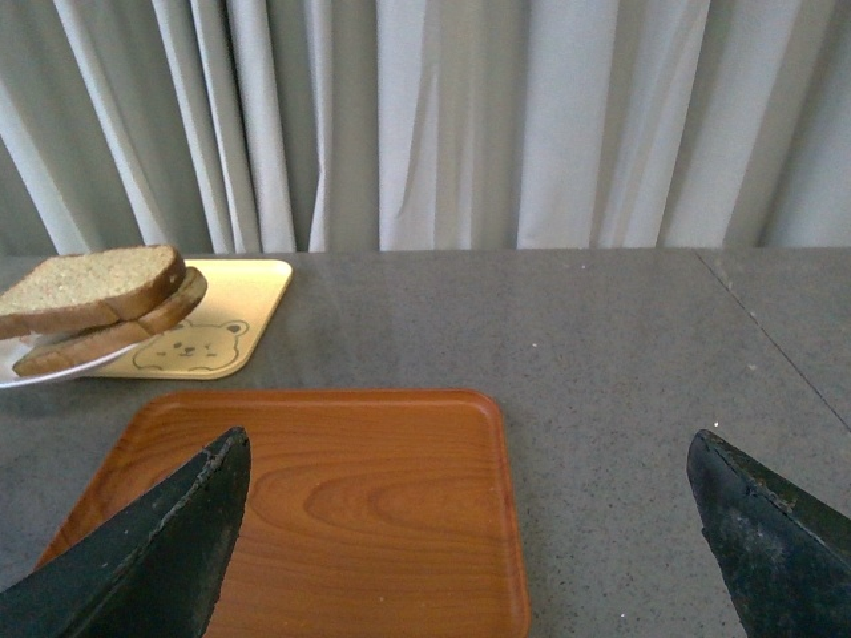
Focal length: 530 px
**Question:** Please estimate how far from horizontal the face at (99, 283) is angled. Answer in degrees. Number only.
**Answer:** 9

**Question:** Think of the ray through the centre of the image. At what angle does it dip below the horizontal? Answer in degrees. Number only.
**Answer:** 33

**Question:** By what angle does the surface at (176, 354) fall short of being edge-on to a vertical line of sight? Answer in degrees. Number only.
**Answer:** 90

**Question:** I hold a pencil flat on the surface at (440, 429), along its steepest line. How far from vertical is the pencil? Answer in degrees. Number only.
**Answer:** 89

